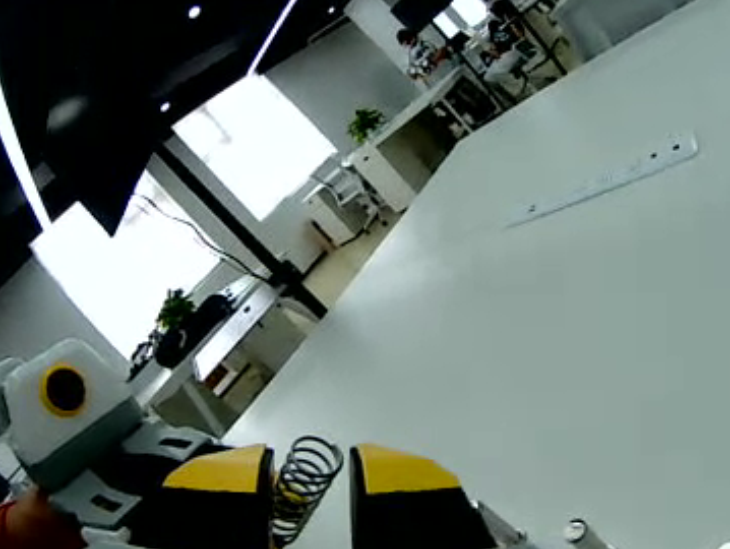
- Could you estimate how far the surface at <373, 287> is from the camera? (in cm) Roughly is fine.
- About 83cm from the camera.
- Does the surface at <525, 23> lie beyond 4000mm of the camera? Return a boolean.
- False
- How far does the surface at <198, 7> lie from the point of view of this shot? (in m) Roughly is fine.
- I'd estimate 3.34m.
